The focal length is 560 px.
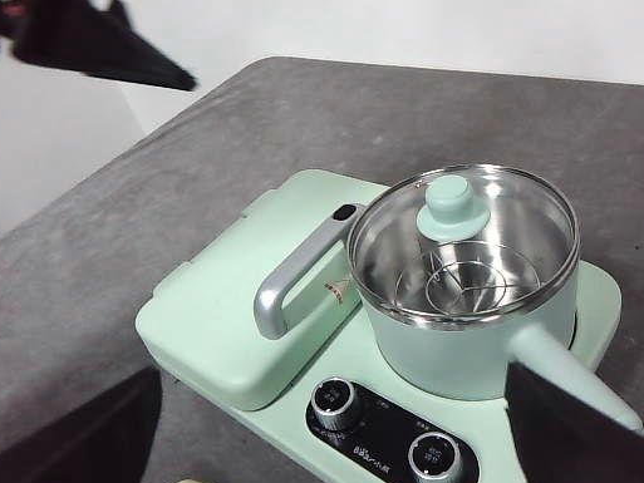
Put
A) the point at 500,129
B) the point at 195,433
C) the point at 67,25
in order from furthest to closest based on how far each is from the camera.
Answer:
the point at 500,129, the point at 195,433, the point at 67,25

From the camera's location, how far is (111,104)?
1.578 m

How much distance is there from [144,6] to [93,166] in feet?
1.675

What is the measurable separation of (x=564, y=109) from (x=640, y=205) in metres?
0.204

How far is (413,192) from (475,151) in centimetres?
30.5

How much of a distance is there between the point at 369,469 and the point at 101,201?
2.104ft

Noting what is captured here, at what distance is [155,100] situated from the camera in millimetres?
1506

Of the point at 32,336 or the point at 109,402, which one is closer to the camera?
the point at 109,402

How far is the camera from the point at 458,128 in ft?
2.463

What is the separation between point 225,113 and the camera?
0.976 m

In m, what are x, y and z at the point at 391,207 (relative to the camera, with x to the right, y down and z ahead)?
(0.053, -0.026, 0.431)

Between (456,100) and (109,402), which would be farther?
(456,100)

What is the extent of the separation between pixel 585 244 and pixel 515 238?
176mm

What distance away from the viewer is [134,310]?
2.136ft

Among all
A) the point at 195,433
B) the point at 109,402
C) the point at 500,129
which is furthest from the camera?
the point at 500,129

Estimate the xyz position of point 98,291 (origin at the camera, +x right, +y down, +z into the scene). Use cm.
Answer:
(-27.2, 6.1, 69.7)

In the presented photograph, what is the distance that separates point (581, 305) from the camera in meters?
0.423

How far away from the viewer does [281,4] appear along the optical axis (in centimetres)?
101.5

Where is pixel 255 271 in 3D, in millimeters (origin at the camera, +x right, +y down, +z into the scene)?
(-59, 27, 506)

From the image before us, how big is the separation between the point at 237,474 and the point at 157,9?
1094 mm

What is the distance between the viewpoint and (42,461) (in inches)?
3.29

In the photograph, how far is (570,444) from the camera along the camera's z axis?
0.301ft

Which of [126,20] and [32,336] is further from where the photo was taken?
[32,336]
